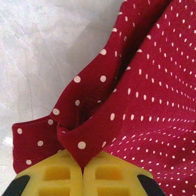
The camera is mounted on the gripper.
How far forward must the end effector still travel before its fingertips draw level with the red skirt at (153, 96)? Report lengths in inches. 2.8 inches in the pointing direction.
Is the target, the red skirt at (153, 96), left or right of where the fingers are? Confirmed: right.
